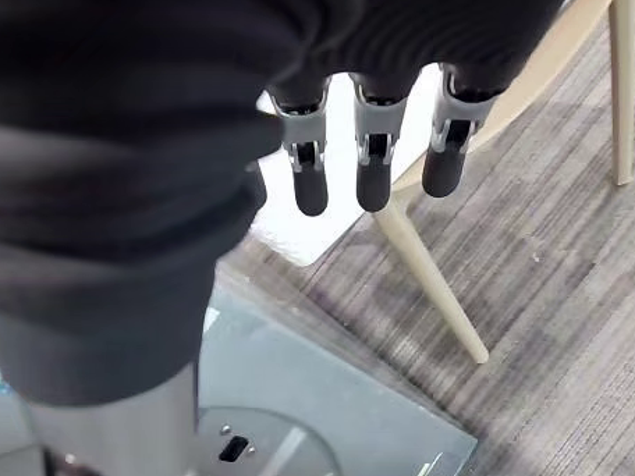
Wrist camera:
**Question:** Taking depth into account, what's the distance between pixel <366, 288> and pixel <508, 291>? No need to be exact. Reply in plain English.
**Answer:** Close to 23 cm.

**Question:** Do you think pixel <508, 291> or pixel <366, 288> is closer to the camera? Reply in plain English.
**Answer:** Pixel <508, 291> is nearer.

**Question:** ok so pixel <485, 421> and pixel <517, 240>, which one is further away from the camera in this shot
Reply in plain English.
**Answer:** That would be pixel <517, 240>.

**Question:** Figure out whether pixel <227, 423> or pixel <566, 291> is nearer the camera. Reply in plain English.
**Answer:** Looks like pixel <227, 423>.

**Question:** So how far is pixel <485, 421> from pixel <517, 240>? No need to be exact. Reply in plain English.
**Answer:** My estimate is 28 cm.

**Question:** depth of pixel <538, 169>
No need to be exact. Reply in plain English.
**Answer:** It's roughly 74 cm from the lens.

